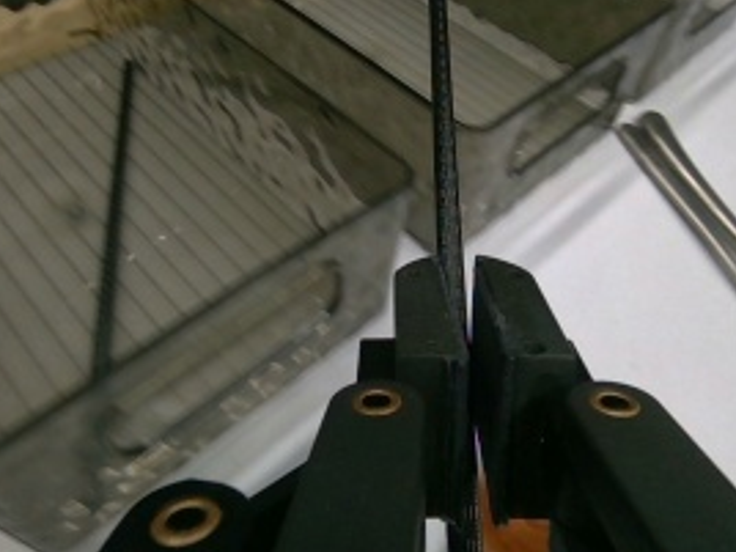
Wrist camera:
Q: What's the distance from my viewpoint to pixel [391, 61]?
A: About 35.5 centimetres.
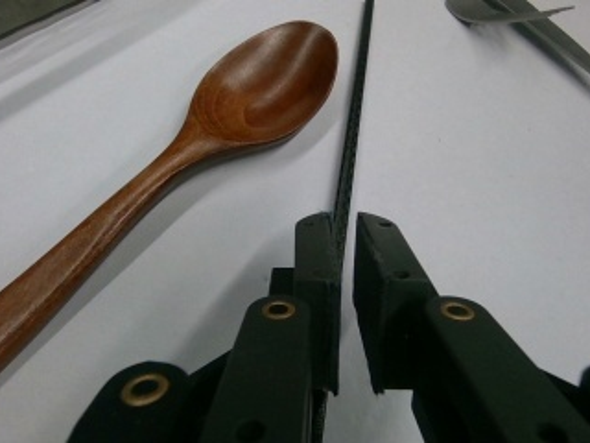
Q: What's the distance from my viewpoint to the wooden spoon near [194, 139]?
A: About 12.8 centimetres.
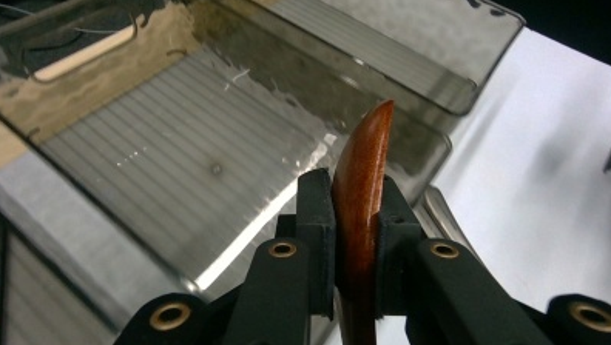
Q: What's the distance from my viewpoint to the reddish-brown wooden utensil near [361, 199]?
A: About 8.0 centimetres.
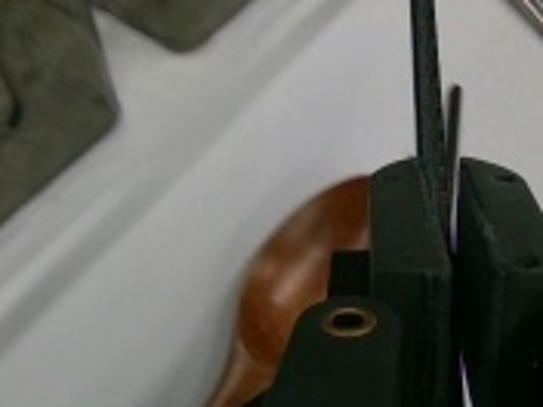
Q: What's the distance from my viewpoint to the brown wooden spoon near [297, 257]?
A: About 19.5 centimetres.
